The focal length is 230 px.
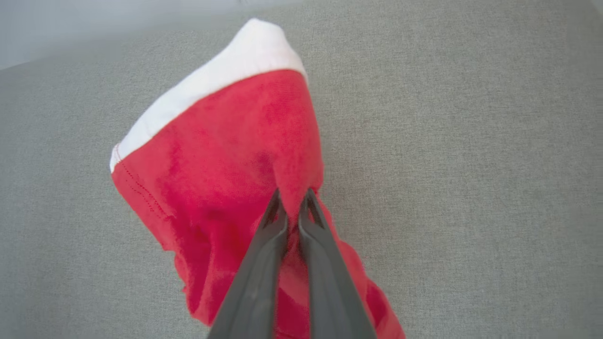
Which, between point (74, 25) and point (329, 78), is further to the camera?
point (74, 25)

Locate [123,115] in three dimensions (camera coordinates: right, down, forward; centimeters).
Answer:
(-21.4, -6.4, 27.2)

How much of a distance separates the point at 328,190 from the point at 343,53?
14.7cm

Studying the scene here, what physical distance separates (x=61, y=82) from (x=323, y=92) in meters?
0.394

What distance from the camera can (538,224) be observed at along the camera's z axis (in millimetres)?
175

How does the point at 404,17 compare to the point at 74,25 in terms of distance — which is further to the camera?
the point at 74,25

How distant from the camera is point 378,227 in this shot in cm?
19.2

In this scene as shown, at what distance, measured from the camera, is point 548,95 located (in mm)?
199

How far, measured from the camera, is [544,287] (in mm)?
167

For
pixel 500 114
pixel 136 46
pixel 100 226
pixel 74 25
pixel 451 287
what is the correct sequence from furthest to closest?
pixel 74 25, pixel 136 46, pixel 100 226, pixel 500 114, pixel 451 287

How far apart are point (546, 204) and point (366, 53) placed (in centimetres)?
20.5

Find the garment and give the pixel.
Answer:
(221, 174)

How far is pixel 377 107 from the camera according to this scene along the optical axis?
21.7 centimetres

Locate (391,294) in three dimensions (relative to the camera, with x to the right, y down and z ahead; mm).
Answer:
(72, 100, 181)

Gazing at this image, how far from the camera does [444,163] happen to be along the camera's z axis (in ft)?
0.647

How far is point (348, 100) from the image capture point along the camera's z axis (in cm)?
22.4

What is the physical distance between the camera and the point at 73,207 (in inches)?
10.01

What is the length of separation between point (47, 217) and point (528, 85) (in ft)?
1.757
